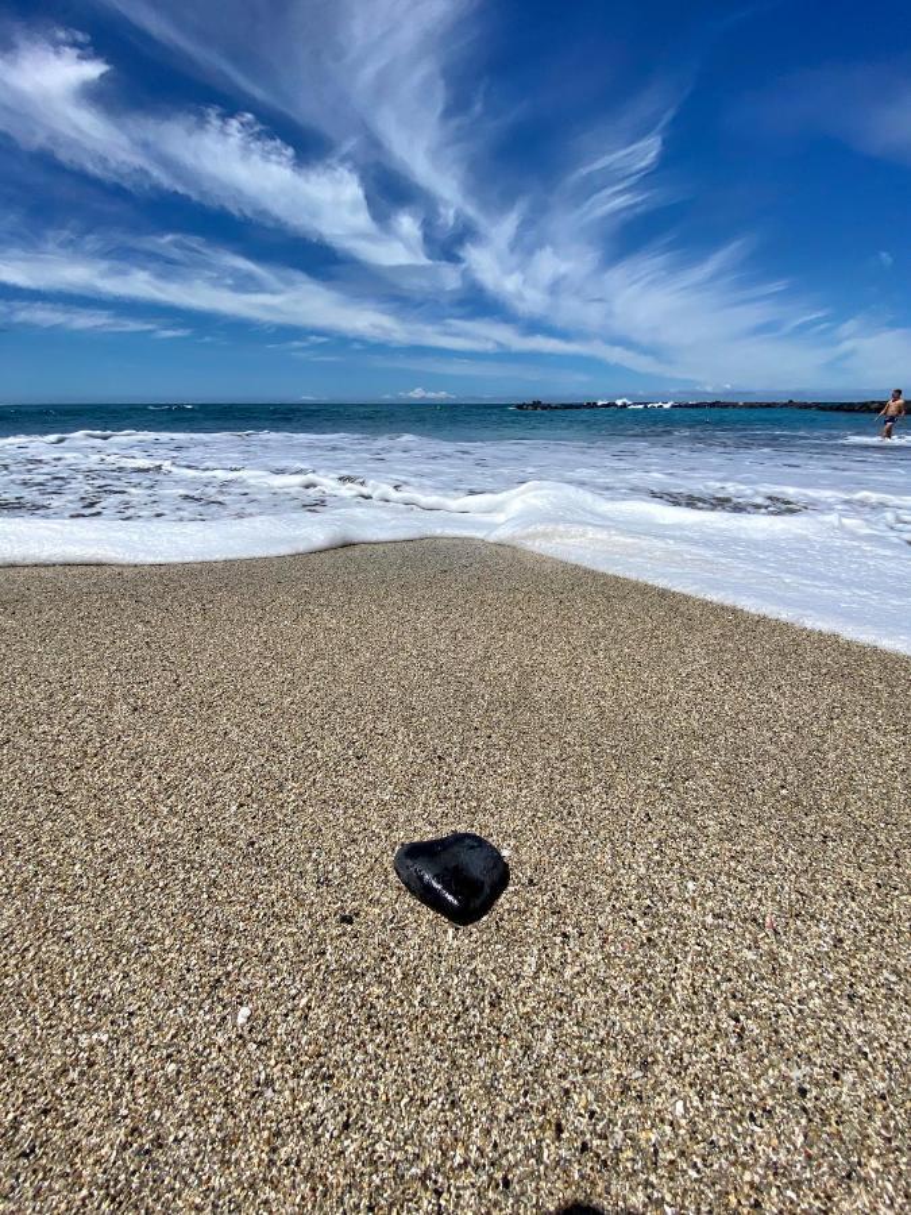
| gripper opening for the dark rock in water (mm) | 60 |
